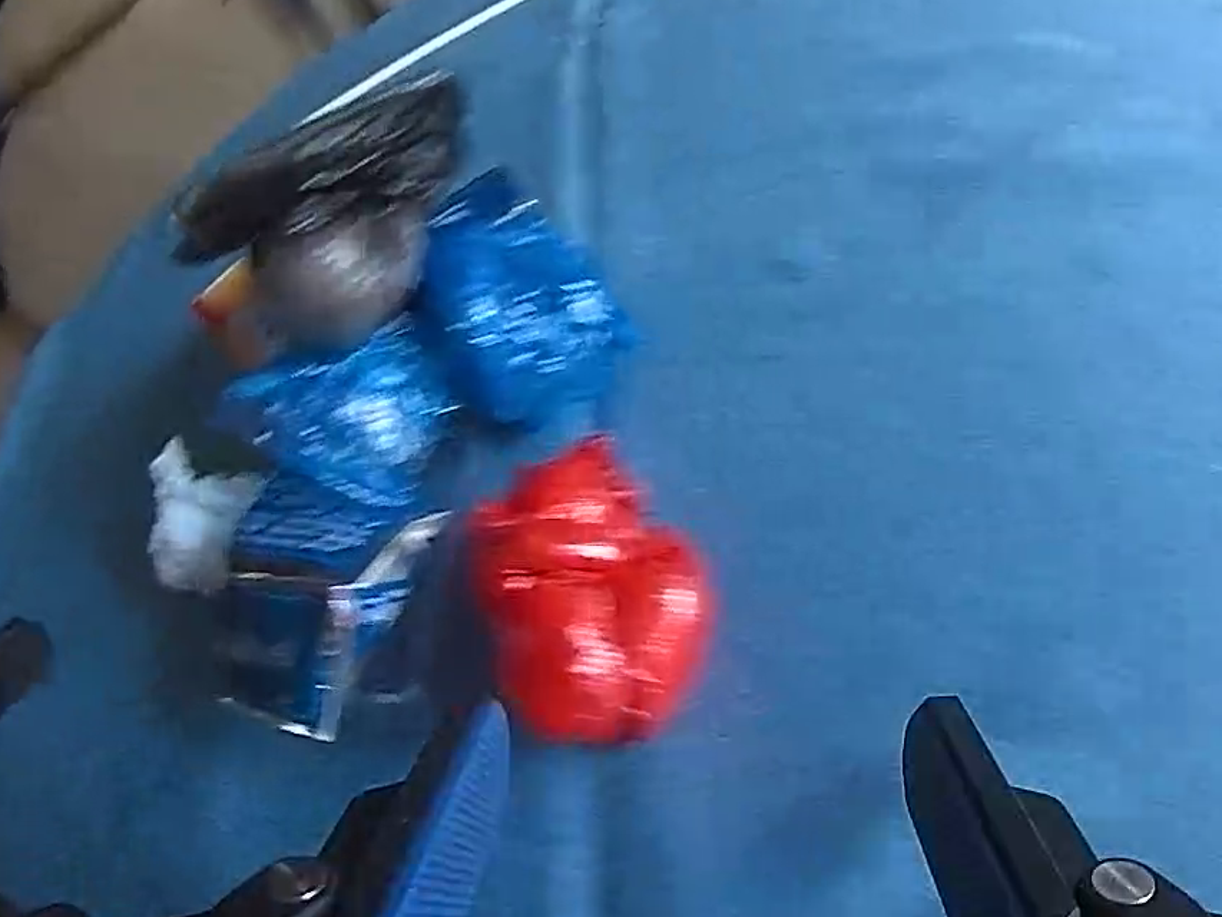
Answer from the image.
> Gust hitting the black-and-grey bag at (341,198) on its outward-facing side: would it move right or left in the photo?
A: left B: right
B: right
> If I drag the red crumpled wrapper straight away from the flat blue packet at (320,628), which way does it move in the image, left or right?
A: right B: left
A: right
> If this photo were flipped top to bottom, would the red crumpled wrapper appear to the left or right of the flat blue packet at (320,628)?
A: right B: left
A: right
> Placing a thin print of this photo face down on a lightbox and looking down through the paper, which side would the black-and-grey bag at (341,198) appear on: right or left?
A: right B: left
A: right
